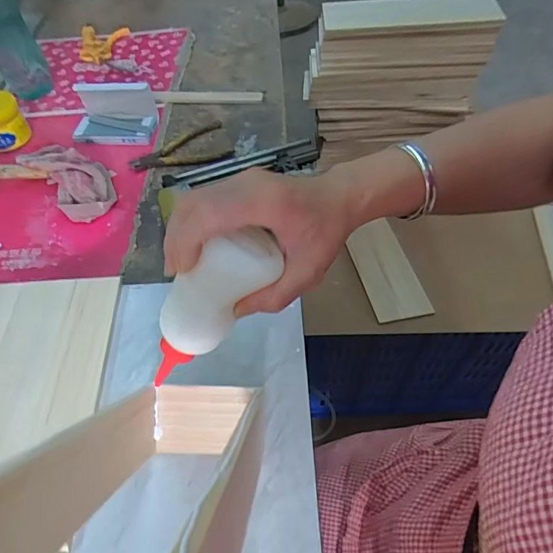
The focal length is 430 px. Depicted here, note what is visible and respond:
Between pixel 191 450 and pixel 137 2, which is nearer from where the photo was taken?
pixel 191 450

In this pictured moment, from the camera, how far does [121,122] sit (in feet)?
2.280

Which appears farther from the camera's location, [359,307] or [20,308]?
[359,307]

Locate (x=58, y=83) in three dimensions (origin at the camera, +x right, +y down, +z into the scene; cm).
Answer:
(-42.1, -36.8, 82.8)

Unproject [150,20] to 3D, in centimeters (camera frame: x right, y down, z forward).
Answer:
(-29.2, -58.2, 101.3)

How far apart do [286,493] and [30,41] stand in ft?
2.884

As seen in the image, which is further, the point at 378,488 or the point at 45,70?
the point at 45,70

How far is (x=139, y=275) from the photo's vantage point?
1.641 ft

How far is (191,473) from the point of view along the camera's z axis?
0.347 meters

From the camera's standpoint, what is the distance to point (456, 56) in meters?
0.752

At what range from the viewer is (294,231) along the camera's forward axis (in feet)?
0.908

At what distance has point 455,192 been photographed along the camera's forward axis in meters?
0.347

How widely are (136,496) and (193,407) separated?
8.5 cm

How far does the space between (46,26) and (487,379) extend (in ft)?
4.165

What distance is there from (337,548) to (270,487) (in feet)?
0.351

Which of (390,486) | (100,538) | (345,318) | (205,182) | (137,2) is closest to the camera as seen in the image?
(100,538)

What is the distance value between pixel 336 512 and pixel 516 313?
50.3 cm

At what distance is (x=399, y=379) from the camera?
0.922m

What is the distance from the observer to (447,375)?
92.6 cm

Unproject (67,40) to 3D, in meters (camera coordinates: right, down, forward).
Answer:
(-0.457, -0.508, 0.943)

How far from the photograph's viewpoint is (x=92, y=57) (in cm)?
84.5

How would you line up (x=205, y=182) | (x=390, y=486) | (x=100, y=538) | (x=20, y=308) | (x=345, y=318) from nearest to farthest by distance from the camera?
(x=100, y=538)
(x=390, y=486)
(x=20, y=308)
(x=205, y=182)
(x=345, y=318)

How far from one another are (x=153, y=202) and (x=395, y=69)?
1.571ft
